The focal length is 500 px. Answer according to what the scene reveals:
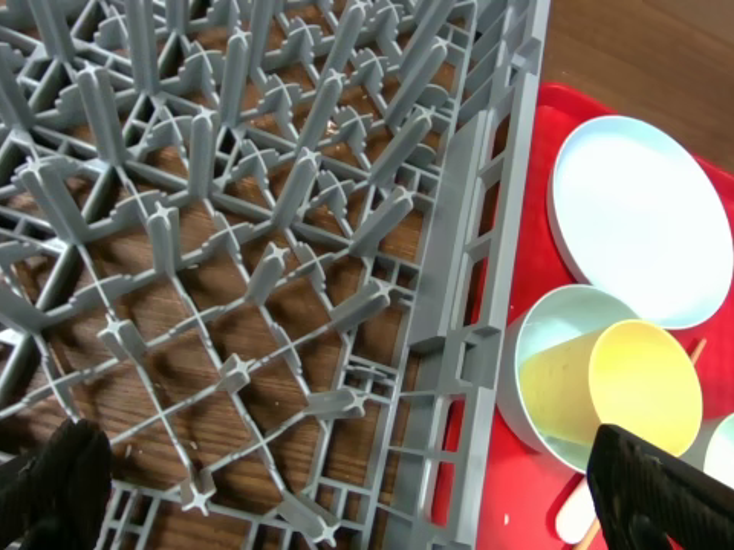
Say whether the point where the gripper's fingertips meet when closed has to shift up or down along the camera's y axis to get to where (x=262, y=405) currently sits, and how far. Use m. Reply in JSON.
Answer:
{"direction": "down", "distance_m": 0.042}

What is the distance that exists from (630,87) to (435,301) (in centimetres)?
34.4

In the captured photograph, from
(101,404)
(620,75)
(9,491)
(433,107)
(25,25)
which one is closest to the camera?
(9,491)

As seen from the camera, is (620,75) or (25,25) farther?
(620,75)

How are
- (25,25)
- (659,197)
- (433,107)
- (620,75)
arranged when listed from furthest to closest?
(620,75) > (659,197) > (433,107) > (25,25)

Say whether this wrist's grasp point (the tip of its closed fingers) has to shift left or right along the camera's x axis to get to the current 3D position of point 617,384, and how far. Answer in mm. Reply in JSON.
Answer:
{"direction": "right", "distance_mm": 144}

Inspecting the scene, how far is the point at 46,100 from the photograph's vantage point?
282mm

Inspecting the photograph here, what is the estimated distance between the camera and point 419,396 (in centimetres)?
28.3

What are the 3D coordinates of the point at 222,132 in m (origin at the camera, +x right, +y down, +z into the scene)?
(-0.092, -0.090, 0.310)

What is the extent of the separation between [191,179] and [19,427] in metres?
0.16

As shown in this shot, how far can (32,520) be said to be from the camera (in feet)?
0.24

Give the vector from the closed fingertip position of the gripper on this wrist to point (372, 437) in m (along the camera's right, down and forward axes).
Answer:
(0.007, 0.065, 0.207)

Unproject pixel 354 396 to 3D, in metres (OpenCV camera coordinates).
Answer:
(-0.006, 0.054, 0.220)

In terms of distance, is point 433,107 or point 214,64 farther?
point 433,107

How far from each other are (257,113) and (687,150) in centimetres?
41.5

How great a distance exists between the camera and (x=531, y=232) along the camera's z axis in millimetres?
386

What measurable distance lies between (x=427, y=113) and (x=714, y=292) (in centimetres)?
30.5

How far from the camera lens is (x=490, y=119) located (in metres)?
0.33

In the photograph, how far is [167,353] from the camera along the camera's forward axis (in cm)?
27.6

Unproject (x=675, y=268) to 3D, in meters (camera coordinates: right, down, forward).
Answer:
(0.258, -0.006, 0.422)

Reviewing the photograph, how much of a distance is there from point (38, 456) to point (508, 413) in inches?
11.04

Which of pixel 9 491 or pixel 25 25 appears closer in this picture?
pixel 9 491

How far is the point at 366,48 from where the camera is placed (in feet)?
1.22

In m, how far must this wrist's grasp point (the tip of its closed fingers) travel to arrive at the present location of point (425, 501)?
0.17

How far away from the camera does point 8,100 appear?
24.4 centimetres

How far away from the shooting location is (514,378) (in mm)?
292

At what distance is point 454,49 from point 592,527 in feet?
1.19
